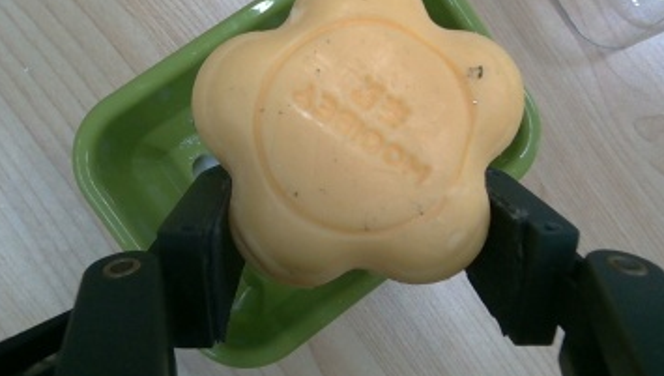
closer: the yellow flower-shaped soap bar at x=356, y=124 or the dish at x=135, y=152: yellow flower-shaped soap bar
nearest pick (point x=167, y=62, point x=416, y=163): point x=416, y=163
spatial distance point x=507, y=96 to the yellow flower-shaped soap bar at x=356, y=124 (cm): 3
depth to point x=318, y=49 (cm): 7
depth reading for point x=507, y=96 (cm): 7
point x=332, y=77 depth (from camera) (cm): 7
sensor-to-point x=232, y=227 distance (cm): 8
